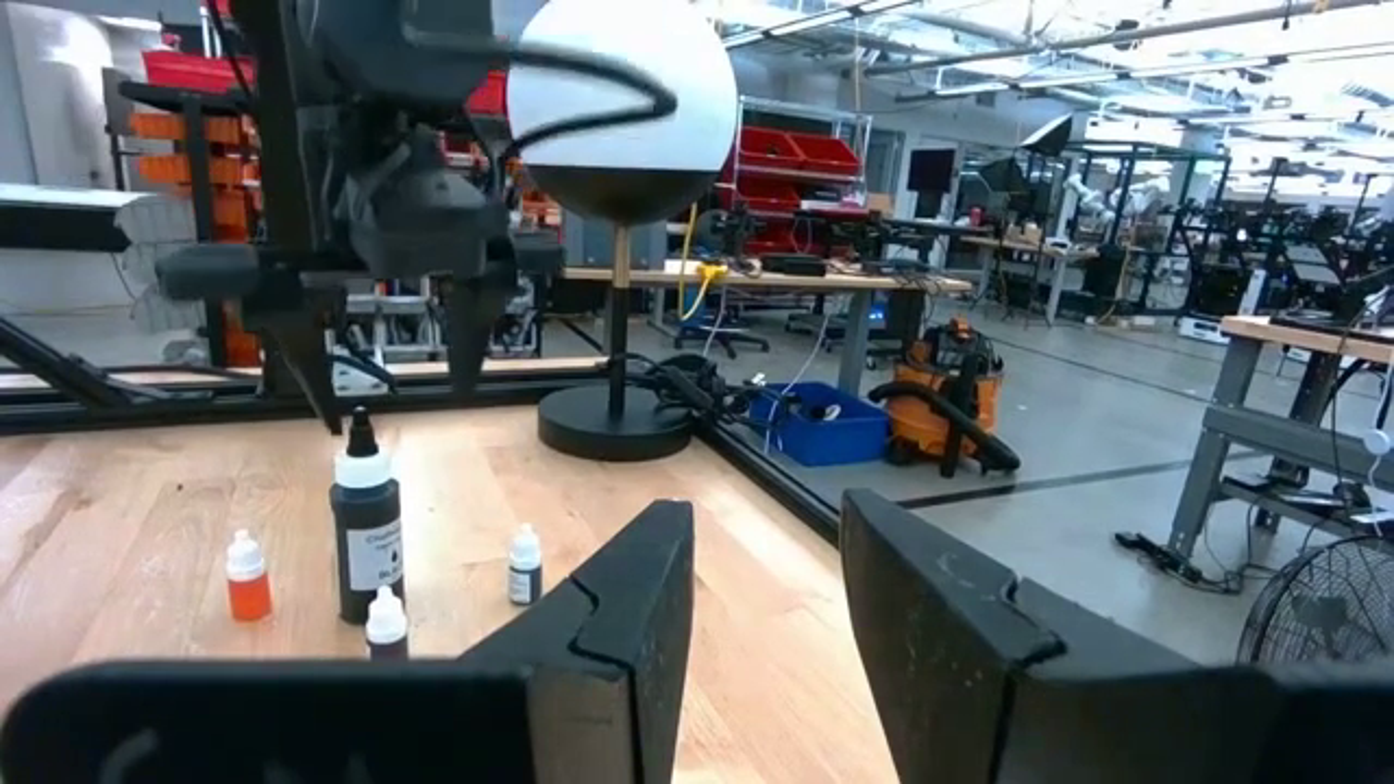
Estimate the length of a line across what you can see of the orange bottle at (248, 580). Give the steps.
True size ~ 5.0 cm
Edge pixels: (244, 529), (251, 618)
Size in pixels = sqrt((251 - 244)**2 + (618 - 529)**2) = 89 px
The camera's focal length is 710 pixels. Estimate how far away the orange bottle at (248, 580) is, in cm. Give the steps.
Distance = focal length * true size / size in pixels = 710 * 5.0 / 89 = 39.9 cm
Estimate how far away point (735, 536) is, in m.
0.525
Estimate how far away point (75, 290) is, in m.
3.663
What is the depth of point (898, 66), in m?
5.241
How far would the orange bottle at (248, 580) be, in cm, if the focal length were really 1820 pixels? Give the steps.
Distance = focal length * true size / size in pixels = 1820 * 5.0 / 89 = 102.2 cm
